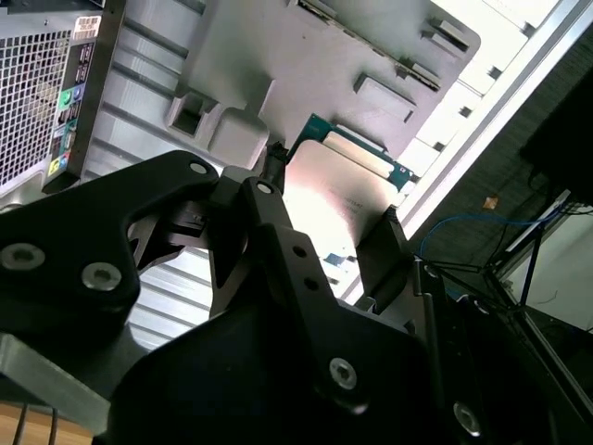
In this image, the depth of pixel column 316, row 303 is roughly 76 mm.
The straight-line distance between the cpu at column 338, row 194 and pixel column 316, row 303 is 78 mm.
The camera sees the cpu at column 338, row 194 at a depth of 147 mm.
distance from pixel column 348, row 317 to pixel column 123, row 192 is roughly 60 mm
